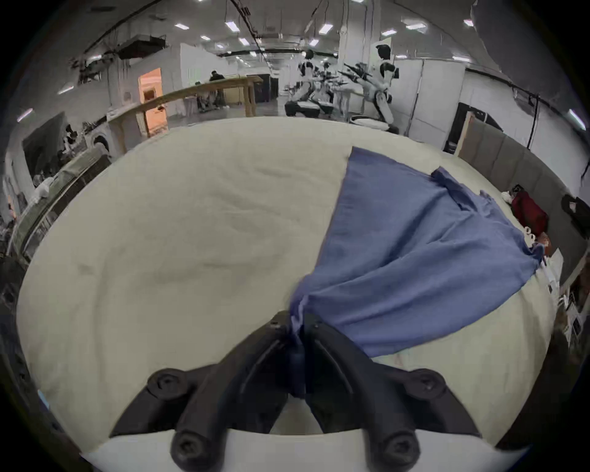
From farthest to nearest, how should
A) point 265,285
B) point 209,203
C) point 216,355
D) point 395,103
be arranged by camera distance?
point 395,103 > point 209,203 > point 265,285 > point 216,355

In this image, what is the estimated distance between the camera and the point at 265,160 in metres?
0.304

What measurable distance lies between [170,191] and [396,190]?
0.376m

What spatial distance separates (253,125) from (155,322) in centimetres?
66.7

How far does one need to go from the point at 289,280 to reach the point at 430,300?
0.161m

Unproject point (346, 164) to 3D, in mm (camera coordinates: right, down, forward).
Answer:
(101, -142, 316)

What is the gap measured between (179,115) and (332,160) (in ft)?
23.666

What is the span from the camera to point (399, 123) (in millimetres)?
2615

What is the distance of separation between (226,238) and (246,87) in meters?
1.683

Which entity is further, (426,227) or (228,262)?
(426,227)

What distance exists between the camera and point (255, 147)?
36.4cm

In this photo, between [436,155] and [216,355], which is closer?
[216,355]

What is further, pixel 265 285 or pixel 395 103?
pixel 395 103

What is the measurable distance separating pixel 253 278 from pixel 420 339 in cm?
18.0

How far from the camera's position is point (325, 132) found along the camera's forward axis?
0.523 meters

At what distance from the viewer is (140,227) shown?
0.557ft

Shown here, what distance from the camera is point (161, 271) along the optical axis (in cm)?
13.2

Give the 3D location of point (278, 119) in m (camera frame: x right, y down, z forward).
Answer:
(-0.075, -0.540, 0.683)

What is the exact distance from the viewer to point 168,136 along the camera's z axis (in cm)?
55.4

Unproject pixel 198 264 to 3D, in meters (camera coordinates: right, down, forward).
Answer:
(-0.088, 0.025, 0.142)

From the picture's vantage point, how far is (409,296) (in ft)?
0.500

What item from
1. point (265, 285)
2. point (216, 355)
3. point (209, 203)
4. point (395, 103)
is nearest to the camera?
point (216, 355)

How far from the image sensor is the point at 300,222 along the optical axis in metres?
0.186
